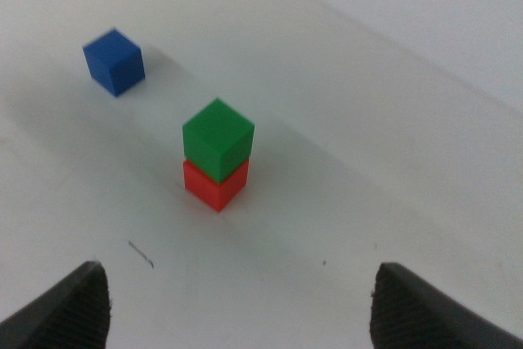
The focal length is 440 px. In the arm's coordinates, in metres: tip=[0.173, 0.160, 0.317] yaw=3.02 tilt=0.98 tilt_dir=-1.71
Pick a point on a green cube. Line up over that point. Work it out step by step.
Green cube: at (219, 139)
Where the gripper would land: below the picture
Error right in the picture ~ -0.003 m
Error up in the picture ~ 0.223 m
Picture right, in the arm's axes = (cos(yaw), sin(yaw)) = (cos(3.02), sin(3.02)) = (-0.993, 0.121)
Picture up, in the arm's axes = (-sin(yaw), cos(yaw)) = (-0.121, -0.993)
Move = error right * picture right + error up * picture up = -0.003 * (-0.993, 0.121) + 0.223 * (-0.121, -0.993) = (-0.024, -0.222) m
Target = tip + move = (0.173, 0.160) + (-0.024, -0.222) = (0.149, -0.062) m
Distance to move = sqrt((-0.024)**2 + (-0.222)**2) = 0.223 m
Already lined up (within 0.02 m)? 0.223 >= 0.02, so no
